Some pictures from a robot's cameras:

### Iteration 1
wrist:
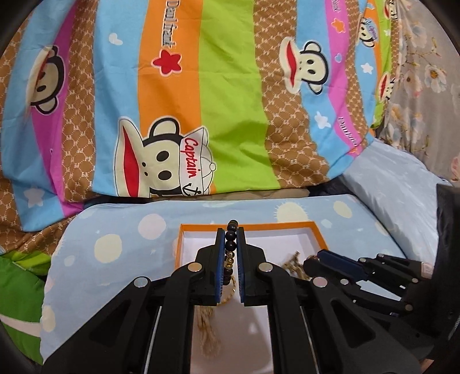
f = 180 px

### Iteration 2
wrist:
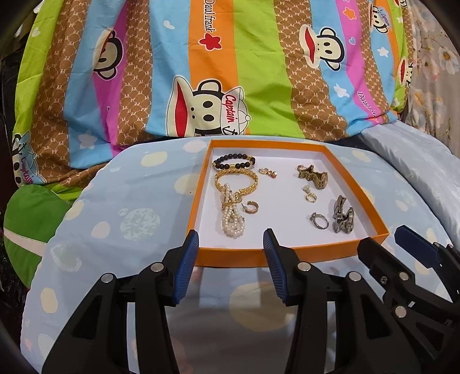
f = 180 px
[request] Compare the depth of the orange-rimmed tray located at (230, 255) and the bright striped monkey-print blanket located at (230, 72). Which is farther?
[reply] Out of the orange-rimmed tray located at (230, 255) and the bright striped monkey-print blanket located at (230, 72), the one further from the camera is the bright striped monkey-print blanket.
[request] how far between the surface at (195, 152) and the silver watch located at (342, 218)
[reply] The silver watch located at (342, 218) lies at a distance from the surface at (195, 152) of about 258 millimetres.
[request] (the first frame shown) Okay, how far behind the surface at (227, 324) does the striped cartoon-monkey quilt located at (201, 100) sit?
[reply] With the surface at (227, 324) set to zero depth, the striped cartoon-monkey quilt located at (201, 100) sits at 179 millimetres.
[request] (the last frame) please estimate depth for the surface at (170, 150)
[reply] In camera coordinates, the surface at (170, 150) has a depth of 326 millimetres.
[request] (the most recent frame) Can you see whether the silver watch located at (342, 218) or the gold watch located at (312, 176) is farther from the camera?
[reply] Between the silver watch located at (342, 218) and the gold watch located at (312, 176), the object deeper in the scene is the gold watch.
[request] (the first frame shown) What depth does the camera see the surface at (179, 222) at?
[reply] The surface at (179, 222) has a depth from the camera of 266 millimetres.
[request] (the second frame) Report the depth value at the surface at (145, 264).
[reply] The surface at (145, 264) appears at a camera distance of 144 millimetres.
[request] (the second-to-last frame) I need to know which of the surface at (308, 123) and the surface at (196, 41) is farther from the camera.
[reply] Of the surface at (308, 123) and the surface at (196, 41), the camera is farther from the surface at (308, 123).
